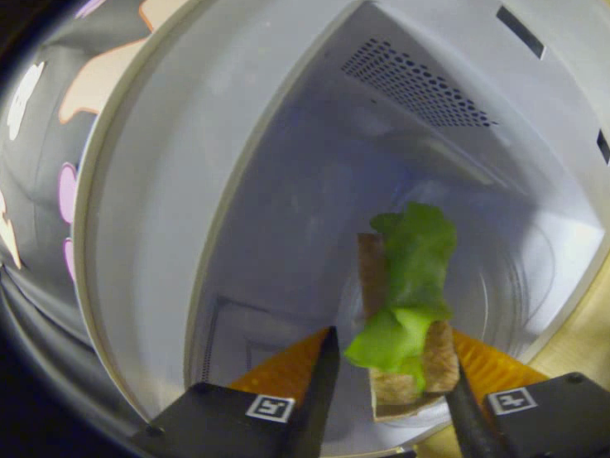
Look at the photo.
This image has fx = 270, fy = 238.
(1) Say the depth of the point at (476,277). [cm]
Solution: 14.6 centimetres
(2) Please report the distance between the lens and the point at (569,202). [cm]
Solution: 8.4 centimetres
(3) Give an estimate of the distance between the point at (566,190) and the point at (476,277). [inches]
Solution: 3.6 inches
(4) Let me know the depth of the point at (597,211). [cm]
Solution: 7.1 centimetres
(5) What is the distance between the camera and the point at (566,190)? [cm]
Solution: 7.7 centimetres
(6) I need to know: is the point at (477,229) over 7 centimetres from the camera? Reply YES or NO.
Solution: YES
